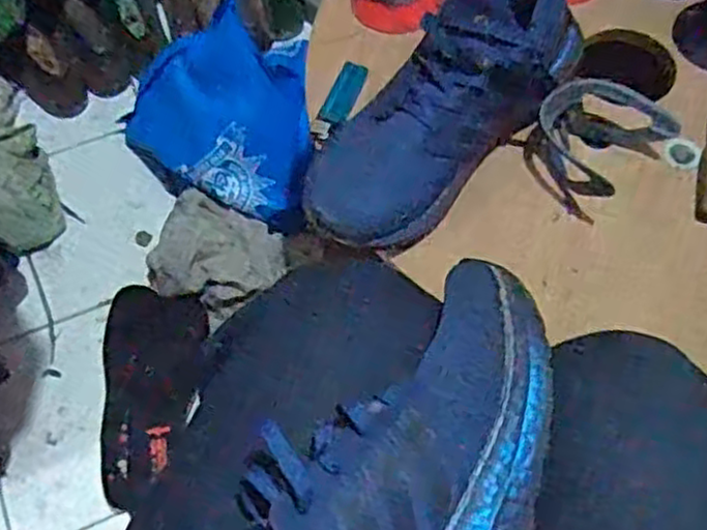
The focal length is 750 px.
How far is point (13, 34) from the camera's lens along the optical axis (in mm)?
990

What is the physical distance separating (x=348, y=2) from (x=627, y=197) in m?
0.297

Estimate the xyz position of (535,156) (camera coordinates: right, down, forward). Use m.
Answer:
(0.148, -0.088, 0.616)

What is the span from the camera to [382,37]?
671 millimetres

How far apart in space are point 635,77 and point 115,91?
73.4 cm

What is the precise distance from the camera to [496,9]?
536 mm

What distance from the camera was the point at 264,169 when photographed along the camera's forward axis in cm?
90.3

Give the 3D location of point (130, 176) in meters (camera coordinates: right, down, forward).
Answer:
(-0.305, -0.121, 1.019)

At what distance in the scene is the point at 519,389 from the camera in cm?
33.5

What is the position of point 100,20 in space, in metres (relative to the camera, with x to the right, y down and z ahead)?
(-0.356, -0.345, 1.045)

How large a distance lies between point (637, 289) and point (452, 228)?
0.143 meters

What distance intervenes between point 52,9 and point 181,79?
24.1cm

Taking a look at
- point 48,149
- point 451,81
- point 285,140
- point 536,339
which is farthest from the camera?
point 48,149

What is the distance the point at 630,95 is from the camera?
0.603 m

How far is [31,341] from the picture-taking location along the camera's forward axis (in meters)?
0.911

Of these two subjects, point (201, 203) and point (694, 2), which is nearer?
point (694, 2)

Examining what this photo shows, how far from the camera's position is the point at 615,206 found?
593 mm

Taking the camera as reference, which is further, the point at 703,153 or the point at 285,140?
the point at 285,140

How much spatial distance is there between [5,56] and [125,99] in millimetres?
169

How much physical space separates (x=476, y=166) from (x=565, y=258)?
0.098 m

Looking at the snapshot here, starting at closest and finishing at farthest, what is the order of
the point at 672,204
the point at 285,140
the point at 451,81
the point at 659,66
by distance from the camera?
1. the point at 451,81
2. the point at 672,204
3. the point at 659,66
4. the point at 285,140

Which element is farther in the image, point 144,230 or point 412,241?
point 144,230

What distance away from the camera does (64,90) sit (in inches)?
41.58
